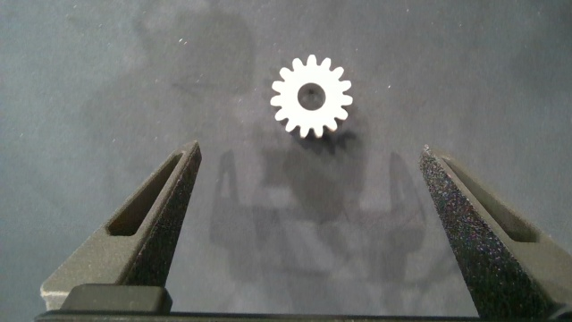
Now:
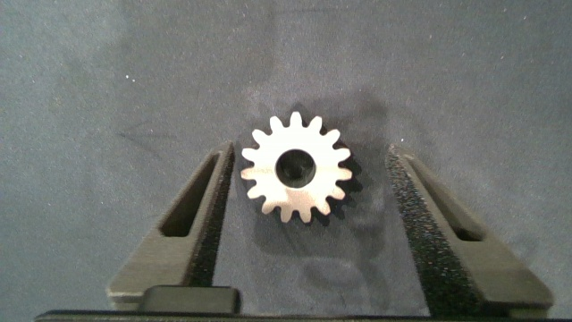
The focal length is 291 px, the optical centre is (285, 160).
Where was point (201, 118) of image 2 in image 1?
[237, 71]
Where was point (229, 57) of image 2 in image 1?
[259, 25]
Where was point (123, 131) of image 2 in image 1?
[176, 82]
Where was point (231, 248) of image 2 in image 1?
[257, 174]
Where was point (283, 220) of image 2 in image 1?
[302, 135]
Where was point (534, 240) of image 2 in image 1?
[495, 166]
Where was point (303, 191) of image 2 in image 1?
[317, 113]
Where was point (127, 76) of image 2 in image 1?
[180, 39]
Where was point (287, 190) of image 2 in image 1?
[305, 112]
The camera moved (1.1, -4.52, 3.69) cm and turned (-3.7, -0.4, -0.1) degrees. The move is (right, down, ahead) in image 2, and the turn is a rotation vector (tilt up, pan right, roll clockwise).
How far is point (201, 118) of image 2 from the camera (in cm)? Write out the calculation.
In image 1: (237, 71)
Lens distortion: small
Corrected for the turn = (237, 71) rotated by (3.7, 0.4, 0.1) degrees = (238, 50)
Parallax in y = 50 − 118 = -68 px
Pixels from centre = 50 − 160 = -110 px
Depth = (focal length × move down − pixels from centre × move ahead) / parallax = (291 × (-4.52) − (-110) × 3.69) / (-68) = (-1315.32 − (-405.9)) / (-68) = -909.42 / (-68) = 13.4 cm
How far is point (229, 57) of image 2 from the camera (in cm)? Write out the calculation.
In image 1: (259, 25)
Lens distortion: small
Corrected for the turn = (259, 25) rotated by (3.7, 0.4, 0.1) degrees = (260, 1)
Parallax in y = 1 − 57 = -56 px
Pixels from centre = 1 − 160 = -159 px
Depth = (focal length × move down − pixels from centre × move ahead) / parallax = (291 × (-4.52) − (-159) × 3.69) / (-56) = (-1315.32 − (-586.71)) / (-56) = -728.61 / (-56) = 13.0 cm
